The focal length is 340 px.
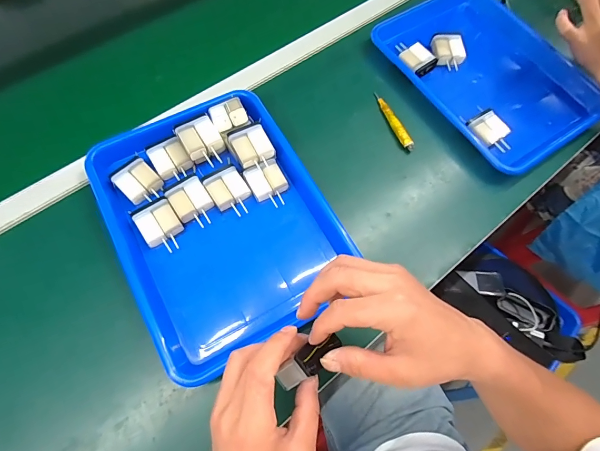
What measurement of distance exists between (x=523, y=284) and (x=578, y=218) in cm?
20.7

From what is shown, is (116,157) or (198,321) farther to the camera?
(116,157)

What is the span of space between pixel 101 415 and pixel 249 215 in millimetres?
277

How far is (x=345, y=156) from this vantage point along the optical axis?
1.709 ft

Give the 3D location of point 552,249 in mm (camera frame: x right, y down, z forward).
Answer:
(655, 62, 888)

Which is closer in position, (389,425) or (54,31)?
(389,425)

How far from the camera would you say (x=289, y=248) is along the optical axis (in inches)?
17.40

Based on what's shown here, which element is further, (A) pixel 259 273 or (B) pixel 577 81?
(B) pixel 577 81

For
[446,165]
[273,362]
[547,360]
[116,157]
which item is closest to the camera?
[273,362]

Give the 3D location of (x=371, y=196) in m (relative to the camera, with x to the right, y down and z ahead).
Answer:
(0.103, -0.042, 0.494)

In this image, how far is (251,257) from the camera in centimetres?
43.6

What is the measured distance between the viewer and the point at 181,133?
439 millimetres

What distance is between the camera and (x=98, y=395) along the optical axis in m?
0.39

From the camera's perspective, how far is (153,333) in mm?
369

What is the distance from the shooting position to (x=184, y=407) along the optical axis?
0.38 meters

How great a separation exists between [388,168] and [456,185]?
10.1cm

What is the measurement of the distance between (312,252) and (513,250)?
3.340 feet

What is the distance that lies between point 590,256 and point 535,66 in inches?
19.19

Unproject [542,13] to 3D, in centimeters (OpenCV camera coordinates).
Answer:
(48.8, -42.7, 69.0)

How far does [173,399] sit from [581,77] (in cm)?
74.6

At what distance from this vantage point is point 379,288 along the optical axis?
0.857 ft

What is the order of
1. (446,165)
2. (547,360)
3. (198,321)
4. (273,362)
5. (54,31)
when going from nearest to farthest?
(273,362)
(198,321)
(446,165)
(547,360)
(54,31)

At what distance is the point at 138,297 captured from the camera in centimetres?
37.9
